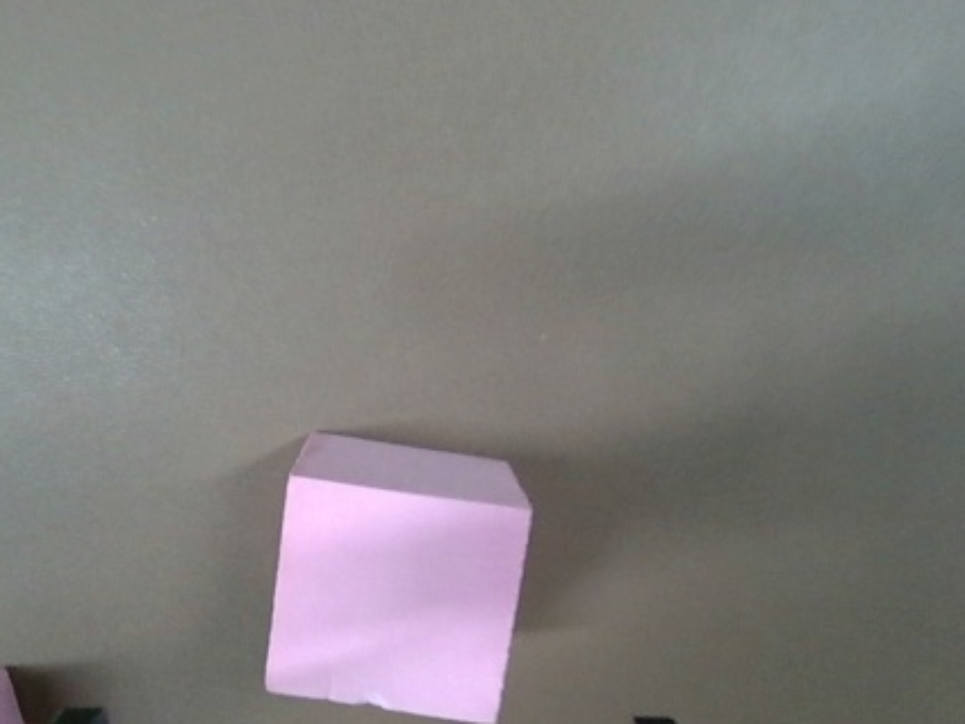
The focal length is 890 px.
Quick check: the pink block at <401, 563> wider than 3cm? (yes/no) yes
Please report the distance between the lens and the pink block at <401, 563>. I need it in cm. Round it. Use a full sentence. The range from the camera to the pink block at <401, 563> is 22cm.
